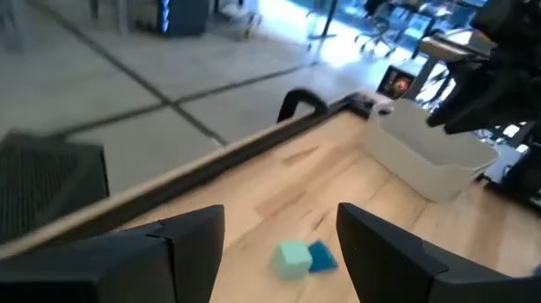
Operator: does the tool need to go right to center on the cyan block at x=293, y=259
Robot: yep
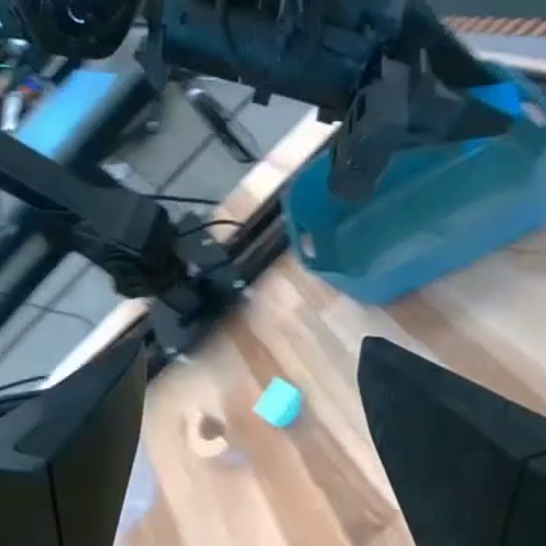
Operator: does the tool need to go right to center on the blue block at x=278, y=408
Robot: yep
